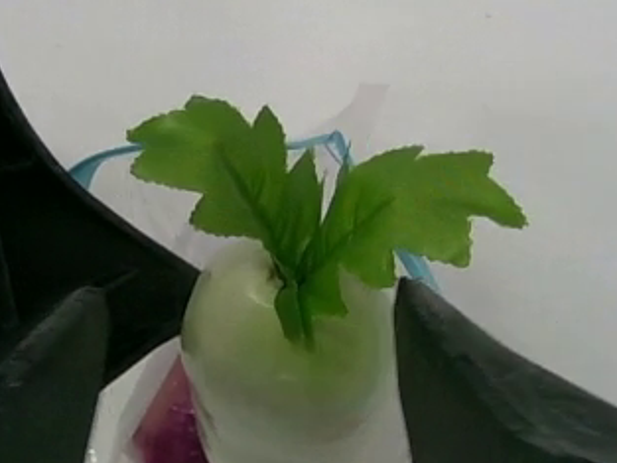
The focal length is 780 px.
The spot at 483,278 has a depth from the camera of 34.8 cm.
The spot at 261,436 has a depth from the camera of 20.0 cm.
Ranking the spot at 170,138 and the spot at 188,81 by depth, the farther comes out as the spot at 188,81.
The spot at 539,266 is at a depth of 34.2 cm.
The camera is separated from the spot at 241,369 by 19.0 cm.
